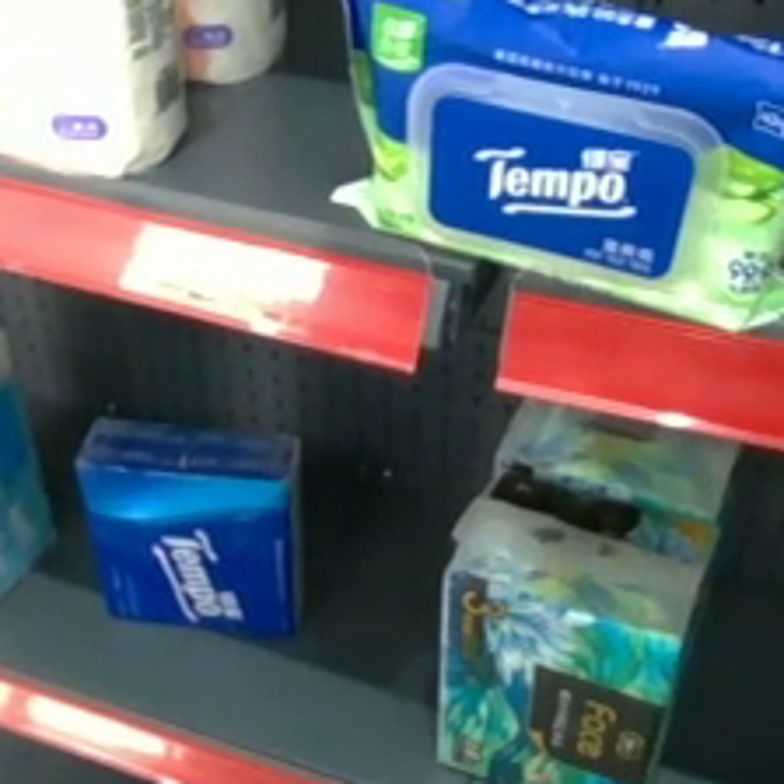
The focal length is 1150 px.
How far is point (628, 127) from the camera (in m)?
0.39
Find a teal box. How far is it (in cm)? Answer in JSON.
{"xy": [575, 628], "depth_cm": 61.7}
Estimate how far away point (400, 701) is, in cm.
81.9
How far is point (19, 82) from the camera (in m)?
0.50
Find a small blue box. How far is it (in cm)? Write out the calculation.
Pixel: (187, 526)
Edge pixels: (87, 518), (299, 539)
Size in pixels = √((299 - 87)² + (539 - 518)²) = 213 px
True size ≈ 15.2 cm
Depth = focal length × true size / size in pixels = 1150 × 15.2 / 213 = 82.1 cm
